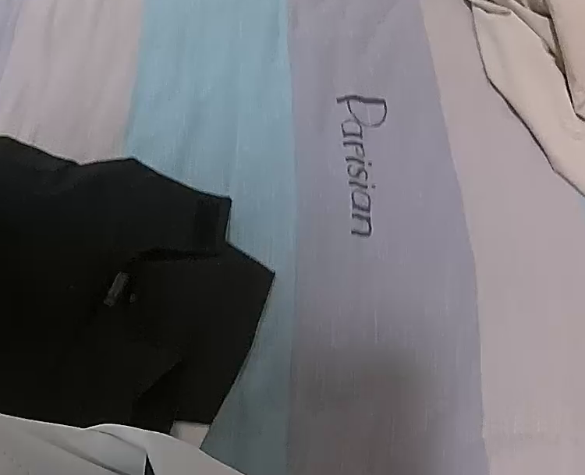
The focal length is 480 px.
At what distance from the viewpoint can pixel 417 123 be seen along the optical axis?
0.421 meters

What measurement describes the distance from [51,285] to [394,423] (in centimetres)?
25.7

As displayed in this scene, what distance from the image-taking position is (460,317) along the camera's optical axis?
351 millimetres

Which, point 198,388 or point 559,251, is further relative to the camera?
point 559,251

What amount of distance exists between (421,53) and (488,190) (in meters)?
0.155

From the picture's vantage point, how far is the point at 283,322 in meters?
0.334

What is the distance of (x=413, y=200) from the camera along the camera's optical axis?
15.34 inches

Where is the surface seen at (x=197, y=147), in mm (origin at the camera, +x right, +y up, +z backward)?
(-75, 76, -392)

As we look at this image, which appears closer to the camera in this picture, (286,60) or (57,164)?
(57,164)

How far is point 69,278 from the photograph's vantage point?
1.010ft

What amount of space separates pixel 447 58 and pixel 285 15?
165 mm

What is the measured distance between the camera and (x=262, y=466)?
0.286m

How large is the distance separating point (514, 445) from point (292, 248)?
0.727 feet

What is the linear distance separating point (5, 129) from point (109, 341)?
0.821 ft

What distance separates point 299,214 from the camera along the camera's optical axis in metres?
0.374

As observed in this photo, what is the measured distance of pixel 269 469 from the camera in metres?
0.286

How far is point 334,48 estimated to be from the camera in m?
0.445

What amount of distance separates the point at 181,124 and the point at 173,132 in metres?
0.010

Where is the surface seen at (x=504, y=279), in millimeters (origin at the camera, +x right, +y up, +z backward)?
(176, -25, -369)

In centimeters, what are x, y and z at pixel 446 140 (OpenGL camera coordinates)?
(14.2, 9.2, -41.7)

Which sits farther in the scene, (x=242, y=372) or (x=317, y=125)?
(x=317, y=125)
